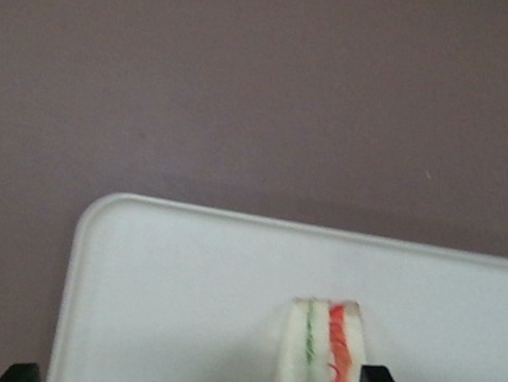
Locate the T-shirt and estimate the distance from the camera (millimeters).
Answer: not visible
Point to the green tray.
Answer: not in frame
